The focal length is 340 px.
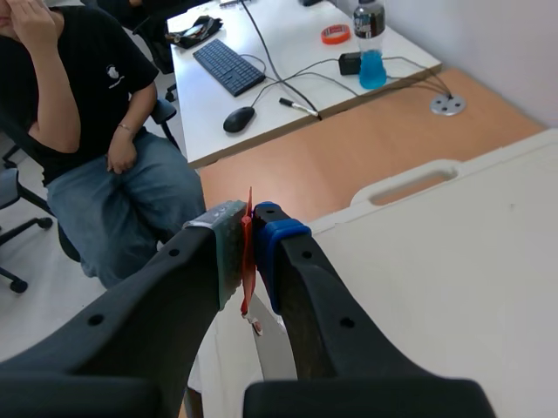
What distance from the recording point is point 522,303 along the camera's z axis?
0.282 metres

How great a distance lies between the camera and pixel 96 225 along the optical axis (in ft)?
3.399

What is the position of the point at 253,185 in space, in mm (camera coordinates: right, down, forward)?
(-68, -47, 760)

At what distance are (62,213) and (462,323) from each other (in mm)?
1151

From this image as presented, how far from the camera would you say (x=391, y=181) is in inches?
15.99

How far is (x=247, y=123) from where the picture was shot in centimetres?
89.0

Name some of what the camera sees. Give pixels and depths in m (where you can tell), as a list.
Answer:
- seated person (96, 140): 1.085 m
- plate (272, 350)
- keyboard (228, 65): 1.097 m

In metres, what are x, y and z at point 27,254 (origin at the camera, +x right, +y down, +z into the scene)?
(-1.396, 0.261, 1.831)

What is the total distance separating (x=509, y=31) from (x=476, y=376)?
2.240ft

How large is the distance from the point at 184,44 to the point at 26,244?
4.842 feet

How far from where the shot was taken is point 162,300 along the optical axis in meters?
0.076

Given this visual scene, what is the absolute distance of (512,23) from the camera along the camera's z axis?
25.34 inches

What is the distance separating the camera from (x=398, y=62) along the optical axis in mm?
896

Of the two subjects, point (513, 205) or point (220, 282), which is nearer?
point (220, 282)

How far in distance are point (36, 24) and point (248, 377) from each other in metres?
0.960

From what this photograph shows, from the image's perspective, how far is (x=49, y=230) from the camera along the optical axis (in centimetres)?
191.1

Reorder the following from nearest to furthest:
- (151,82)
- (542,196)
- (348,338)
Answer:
(348,338)
(542,196)
(151,82)

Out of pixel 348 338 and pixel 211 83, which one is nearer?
pixel 348 338
